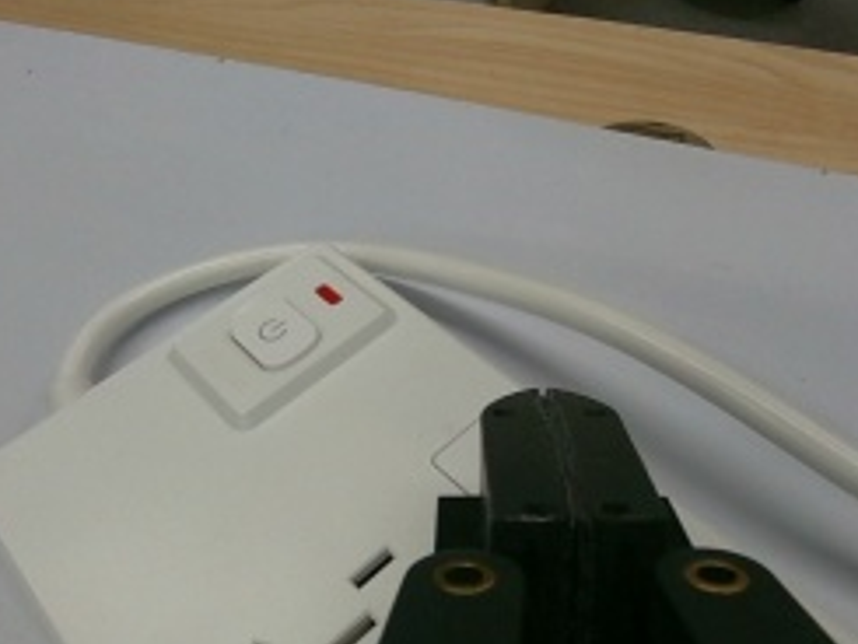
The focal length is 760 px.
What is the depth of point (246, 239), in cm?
21.0
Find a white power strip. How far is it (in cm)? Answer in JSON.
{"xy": [208, 505], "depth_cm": 13.1}
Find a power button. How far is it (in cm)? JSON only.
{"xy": [274, 334], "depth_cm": 14.9}
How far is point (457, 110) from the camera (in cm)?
23.8
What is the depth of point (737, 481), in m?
0.154
